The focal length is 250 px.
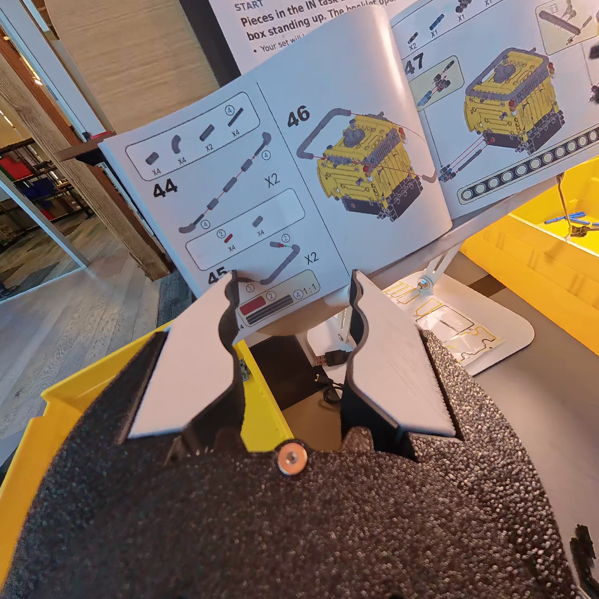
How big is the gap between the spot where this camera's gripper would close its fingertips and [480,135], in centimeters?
14.9

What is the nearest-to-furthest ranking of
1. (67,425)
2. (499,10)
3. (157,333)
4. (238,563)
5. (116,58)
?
(238,563) → (157,333) → (116,58) → (499,10) → (67,425)

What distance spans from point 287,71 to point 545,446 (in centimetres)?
32.2

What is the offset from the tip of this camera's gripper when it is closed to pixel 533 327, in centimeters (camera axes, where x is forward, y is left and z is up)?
(12.6, -26.0, -4.6)

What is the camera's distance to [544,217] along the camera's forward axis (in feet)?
1.28

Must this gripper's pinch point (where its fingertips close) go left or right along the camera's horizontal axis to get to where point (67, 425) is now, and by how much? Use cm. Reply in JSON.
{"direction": "left", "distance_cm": 25.0}

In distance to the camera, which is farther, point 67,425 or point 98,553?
point 67,425

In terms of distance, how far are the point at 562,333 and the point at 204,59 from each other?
0.39 m

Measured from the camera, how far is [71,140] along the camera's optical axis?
1.68m

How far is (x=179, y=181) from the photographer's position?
0.13 metres

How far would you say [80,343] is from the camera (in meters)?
1.84

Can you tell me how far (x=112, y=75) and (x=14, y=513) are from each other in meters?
0.31

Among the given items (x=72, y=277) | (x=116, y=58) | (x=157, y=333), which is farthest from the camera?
(x=72, y=277)

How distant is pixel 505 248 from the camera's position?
0.990 feet

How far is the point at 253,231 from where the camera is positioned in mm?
142

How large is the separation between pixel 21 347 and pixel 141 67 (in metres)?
2.97

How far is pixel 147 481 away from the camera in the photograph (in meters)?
0.05

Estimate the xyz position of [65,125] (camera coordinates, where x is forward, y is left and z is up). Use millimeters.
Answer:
(1678, 1563, 1159)

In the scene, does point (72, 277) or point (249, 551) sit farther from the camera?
point (72, 277)

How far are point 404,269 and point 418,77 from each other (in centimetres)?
12.0

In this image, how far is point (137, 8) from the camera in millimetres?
124

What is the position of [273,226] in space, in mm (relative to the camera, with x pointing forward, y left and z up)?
(143, 15, 41)

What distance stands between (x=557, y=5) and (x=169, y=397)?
294 mm

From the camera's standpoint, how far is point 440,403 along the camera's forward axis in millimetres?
67

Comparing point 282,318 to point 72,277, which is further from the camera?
point 72,277

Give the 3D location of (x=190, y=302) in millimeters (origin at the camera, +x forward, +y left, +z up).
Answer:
(1817, 791, -24)

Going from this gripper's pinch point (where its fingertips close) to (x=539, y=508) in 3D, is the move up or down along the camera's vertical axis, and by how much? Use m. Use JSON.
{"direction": "down", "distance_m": 0.055}
